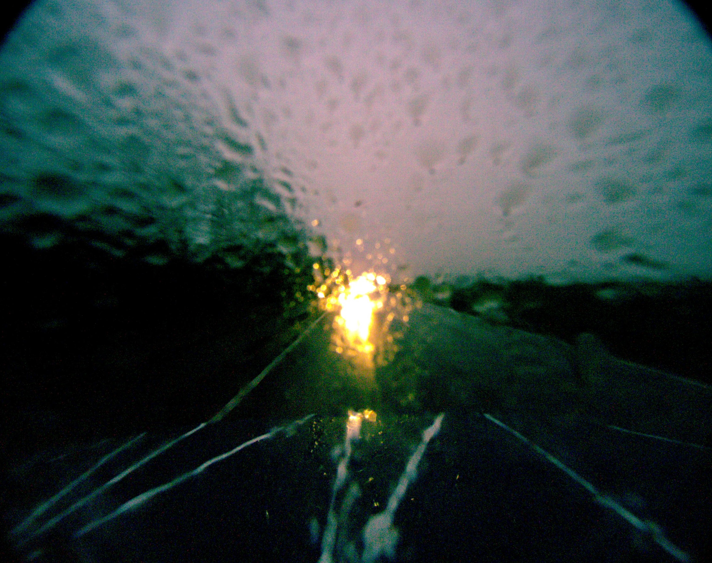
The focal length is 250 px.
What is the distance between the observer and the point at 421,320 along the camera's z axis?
1070cm

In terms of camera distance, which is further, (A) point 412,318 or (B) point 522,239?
(A) point 412,318

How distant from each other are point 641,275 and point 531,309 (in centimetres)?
2657

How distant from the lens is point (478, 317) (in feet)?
41.3

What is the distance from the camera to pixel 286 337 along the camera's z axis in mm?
8694

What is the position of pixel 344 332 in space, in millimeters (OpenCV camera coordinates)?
(-386, 1721, 8562)

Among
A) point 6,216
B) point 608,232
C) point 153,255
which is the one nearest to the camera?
point 608,232

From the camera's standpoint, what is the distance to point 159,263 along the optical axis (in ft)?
40.1

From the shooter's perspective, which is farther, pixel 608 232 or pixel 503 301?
pixel 503 301

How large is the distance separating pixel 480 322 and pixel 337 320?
19.8ft

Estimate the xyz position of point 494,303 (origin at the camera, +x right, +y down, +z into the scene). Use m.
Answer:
(16.01, 2.59, 29.45)

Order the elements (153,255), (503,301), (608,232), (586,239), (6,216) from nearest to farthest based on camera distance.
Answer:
1. (608,232)
2. (586,239)
3. (6,216)
4. (153,255)
5. (503,301)

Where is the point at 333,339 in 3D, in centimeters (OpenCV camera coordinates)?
(-70, 176, 775)

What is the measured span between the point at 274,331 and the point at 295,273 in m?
20.2

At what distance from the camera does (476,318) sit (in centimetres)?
1196

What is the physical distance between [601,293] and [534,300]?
1980cm

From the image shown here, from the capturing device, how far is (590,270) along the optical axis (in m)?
2.17

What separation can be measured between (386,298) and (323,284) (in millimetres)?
32514

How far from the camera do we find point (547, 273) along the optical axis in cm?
219

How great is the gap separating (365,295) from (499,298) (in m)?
19.7

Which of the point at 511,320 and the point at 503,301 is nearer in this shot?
the point at 511,320

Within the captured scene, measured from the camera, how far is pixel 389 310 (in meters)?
14.7

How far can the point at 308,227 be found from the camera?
132 ft
